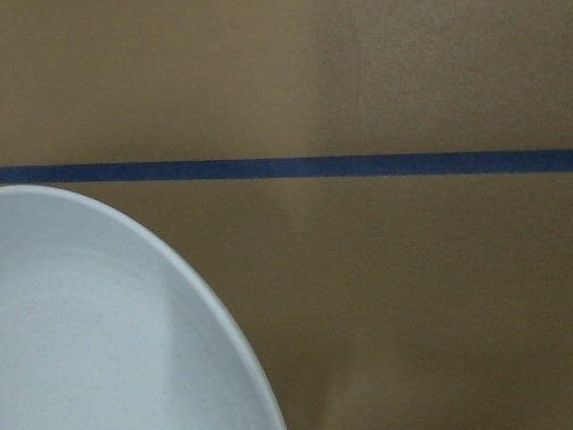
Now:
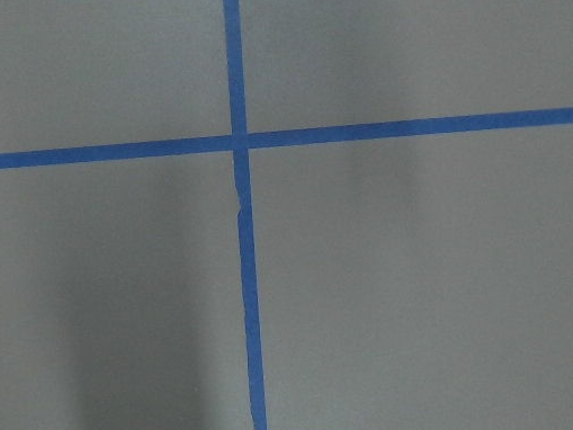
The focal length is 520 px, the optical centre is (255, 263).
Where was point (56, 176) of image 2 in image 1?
[434, 192]
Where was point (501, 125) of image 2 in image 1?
out of view
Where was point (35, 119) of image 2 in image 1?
[410, 113]
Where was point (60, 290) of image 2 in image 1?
[422, 356]
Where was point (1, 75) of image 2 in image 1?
[368, 53]
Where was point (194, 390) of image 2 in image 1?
out of view
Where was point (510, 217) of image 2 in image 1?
out of view
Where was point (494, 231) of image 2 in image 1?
out of view
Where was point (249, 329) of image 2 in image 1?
out of view
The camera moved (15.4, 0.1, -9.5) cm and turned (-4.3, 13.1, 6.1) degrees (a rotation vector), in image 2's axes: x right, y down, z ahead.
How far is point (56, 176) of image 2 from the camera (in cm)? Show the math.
In image 1: (434, 192)
Lens distortion: small
Without the rotation = (434, 192) rotated by (4.3, -13.1, -6.1) degrees = (300, 144)
Shift in x = 300 - 56 = 244 px
Pixels from centre = 300 - 255 = 45 px
Depth = (focal length · move right - pixels from centre · move ahead) / shift = (520 · 15.4 - 45 · (-9.5)) / 244 = (8008 - (-427.5)) / 244 = 8435.5 / 244 = 34.6 cm
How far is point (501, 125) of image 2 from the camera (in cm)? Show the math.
In image 1: out of view, so can't triangulate
Estimated depth ≈ 33.4 cm
